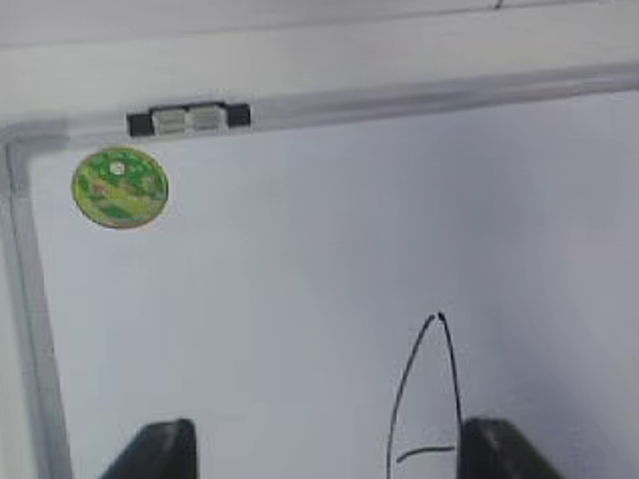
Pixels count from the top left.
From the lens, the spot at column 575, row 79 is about 26.6 inches away.
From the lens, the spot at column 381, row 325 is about 22.1 inches away.
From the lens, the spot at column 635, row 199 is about 25.3 inches away.
